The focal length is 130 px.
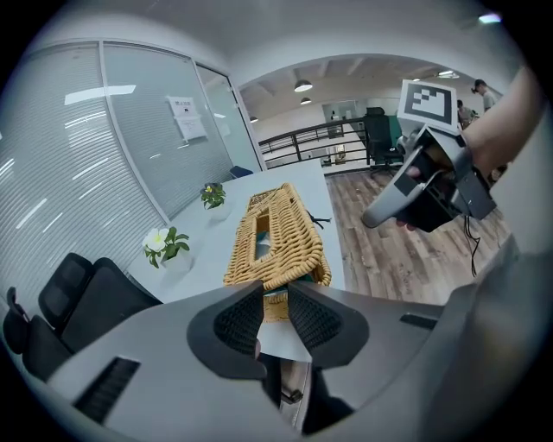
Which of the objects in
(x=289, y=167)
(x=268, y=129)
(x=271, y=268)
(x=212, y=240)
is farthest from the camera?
(x=268, y=129)

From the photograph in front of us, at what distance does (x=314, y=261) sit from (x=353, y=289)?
3.288ft

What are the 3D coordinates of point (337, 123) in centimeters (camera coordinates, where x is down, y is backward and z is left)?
(-185.6, -205.3, -120.1)

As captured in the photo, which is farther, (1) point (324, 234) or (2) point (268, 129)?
(2) point (268, 129)

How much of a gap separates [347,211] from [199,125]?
1.920 m

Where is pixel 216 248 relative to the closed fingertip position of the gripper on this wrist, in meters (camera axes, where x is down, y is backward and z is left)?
(0.039, -0.267, 0.190)

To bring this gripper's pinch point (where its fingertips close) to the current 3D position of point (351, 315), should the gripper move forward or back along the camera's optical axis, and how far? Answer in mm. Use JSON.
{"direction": "back", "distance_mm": 60}

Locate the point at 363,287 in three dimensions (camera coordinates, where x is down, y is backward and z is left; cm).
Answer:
(50.1, -77.8, -63.9)

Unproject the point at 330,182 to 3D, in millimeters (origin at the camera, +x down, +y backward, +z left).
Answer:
(-636, -2160, -973)

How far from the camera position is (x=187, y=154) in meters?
0.963

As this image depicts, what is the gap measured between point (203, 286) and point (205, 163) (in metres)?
1.270

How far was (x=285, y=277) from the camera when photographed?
9.7 cm

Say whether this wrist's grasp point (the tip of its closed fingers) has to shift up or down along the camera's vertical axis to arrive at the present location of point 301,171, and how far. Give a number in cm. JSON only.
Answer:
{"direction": "up", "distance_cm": 32.1}

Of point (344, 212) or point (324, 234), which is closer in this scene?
point (324, 234)

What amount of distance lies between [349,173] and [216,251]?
2608 millimetres

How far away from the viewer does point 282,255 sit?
112 millimetres

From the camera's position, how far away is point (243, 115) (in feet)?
6.423

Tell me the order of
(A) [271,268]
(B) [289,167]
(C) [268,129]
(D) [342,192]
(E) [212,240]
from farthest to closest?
(C) [268,129], (D) [342,192], (B) [289,167], (E) [212,240], (A) [271,268]

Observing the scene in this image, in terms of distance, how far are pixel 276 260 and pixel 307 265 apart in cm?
2.7

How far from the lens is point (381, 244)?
3.188 feet

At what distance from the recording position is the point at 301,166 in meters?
0.805

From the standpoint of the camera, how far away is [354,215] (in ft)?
4.471

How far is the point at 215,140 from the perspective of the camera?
130.7 cm

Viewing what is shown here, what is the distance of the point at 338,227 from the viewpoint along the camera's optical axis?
4.320ft

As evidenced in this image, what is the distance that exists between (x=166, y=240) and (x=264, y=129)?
15.125ft

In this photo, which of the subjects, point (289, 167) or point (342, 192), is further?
point (342, 192)

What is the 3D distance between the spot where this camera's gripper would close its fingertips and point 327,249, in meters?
0.178
